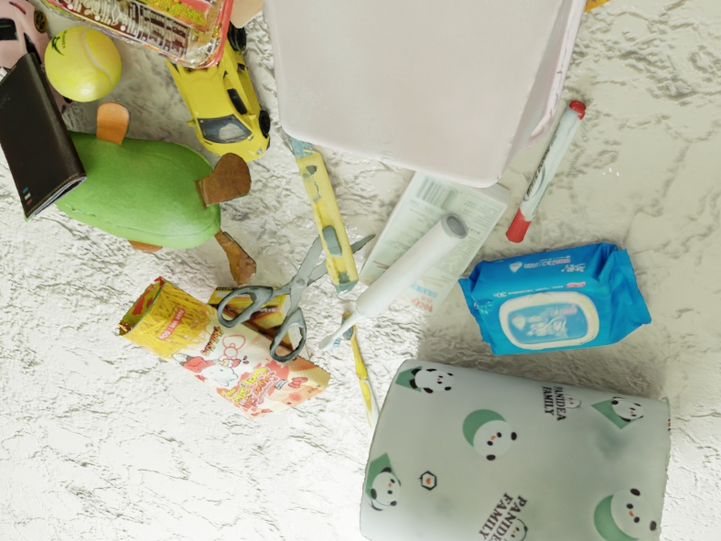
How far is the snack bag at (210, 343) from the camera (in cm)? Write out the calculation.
Opposite edges: (134, 302), (307, 401)
True size ≈ 20.9 cm
Apparent size = sqrt((307 - 134)^2 + (401 - 302)^2) = 199 px
Focal length ≈ 840 px
Distance = focal length * true size / apparent size = 840 * 20.9 / 199 = 88.2 cm
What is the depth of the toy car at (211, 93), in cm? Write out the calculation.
Opposite edges: (232, 25), (251, 161)
True size ≈ 11.9 cm
Apparent size = sqrt((251 - 232)^2 + (161 - 25)^2) = 137 px
Distance = focal length * true size / apparent size = 840 * 11.9 / 137 = 73.0 cm
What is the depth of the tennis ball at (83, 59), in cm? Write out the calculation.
Opposite edges: (44, 64), (122, 64)
True size ≈ 6.8 cm
Apparent size = 122 - 44 = 78 px
Distance = focal length * true size / apparent size = 840 * 6.8 / 78 = 73.2 cm
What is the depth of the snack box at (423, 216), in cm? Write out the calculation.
Opposite edges: (496, 184), (422, 309)
True size ≈ 13.4 cm
Apparent size = sqrt((496 - 422)^2 + (309 - 184)^2) = 145 px
Distance = focal length * true size / apparent size = 840 * 13.4 / 145 = 77.6 cm
